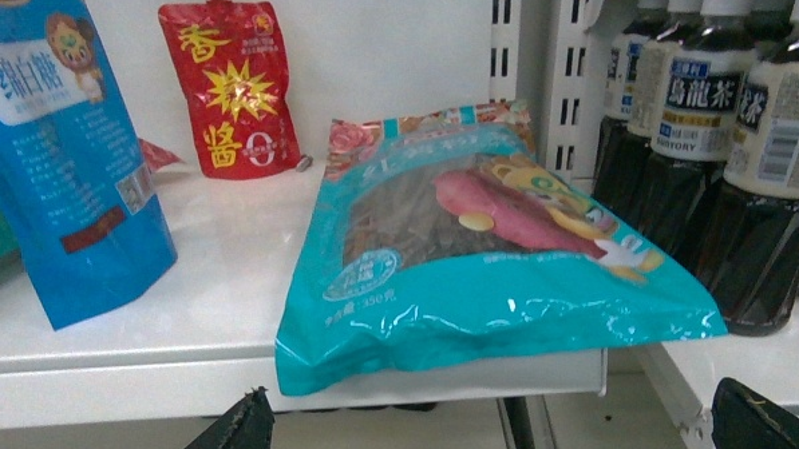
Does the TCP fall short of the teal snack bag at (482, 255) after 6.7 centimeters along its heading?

Yes

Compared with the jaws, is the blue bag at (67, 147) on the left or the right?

Left

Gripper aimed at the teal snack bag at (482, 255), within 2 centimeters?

No

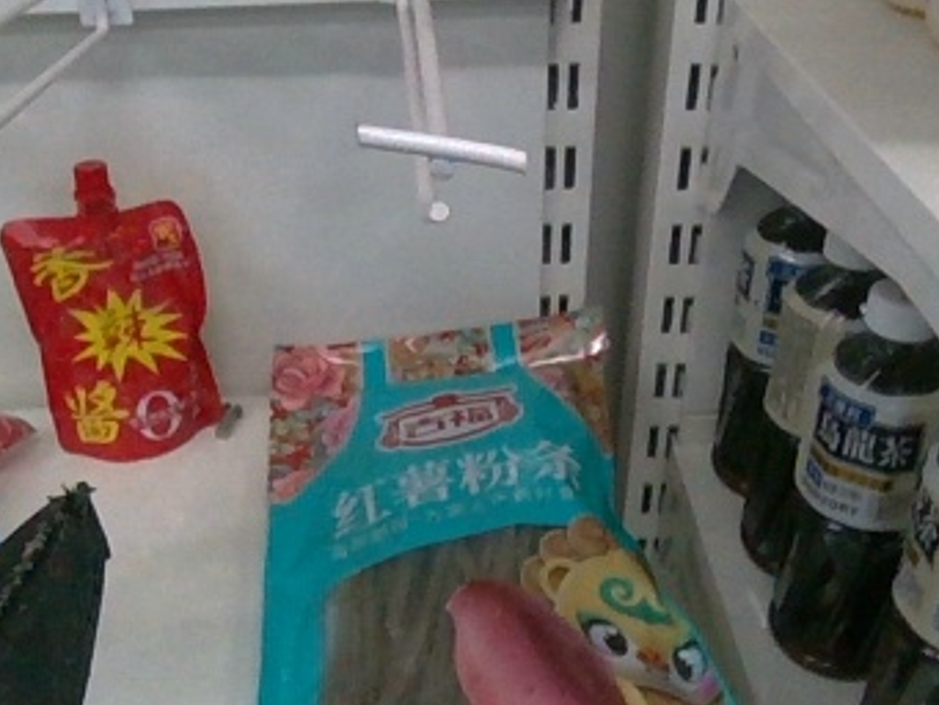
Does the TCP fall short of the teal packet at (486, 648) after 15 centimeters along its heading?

Yes

